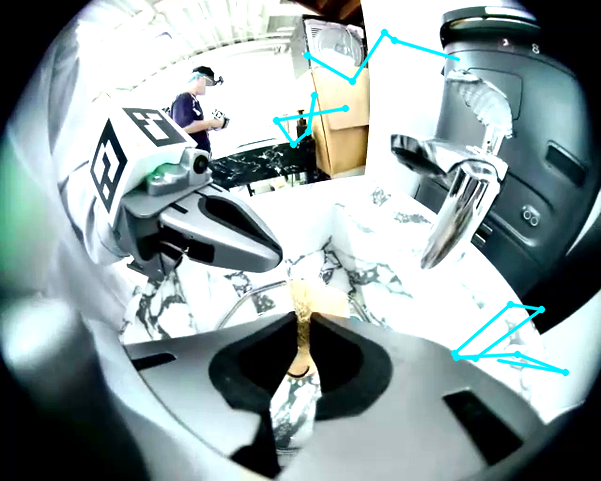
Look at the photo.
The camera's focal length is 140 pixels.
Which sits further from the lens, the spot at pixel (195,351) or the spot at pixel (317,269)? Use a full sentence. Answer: Between the spot at pixel (317,269) and the spot at pixel (195,351), the object deeper in the scene is the spot at pixel (317,269).
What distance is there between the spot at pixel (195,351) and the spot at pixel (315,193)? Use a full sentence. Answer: The actual distance between the spot at pixel (195,351) and the spot at pixel (315,193) is close to 26.7 centimetres.
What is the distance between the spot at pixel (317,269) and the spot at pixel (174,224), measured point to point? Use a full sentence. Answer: The 3D distance between the spot at pixel (317,269) and the spot at pixel (174,224) comes to 29.0 centimetres.
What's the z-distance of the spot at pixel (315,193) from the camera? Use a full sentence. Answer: Seen from the camera, the spot at pixel (315,193) lies at a depth of 25.8 centimetres.
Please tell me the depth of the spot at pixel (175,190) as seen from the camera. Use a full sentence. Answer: The depth at the spot at pixel (175,190) is 8.9 centimetres.
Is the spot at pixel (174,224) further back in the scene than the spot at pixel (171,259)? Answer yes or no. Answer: No
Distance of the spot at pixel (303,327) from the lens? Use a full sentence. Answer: Seen from the camera, the spot at pixel (303,327) lies at a depth of 10.2 centimetres.
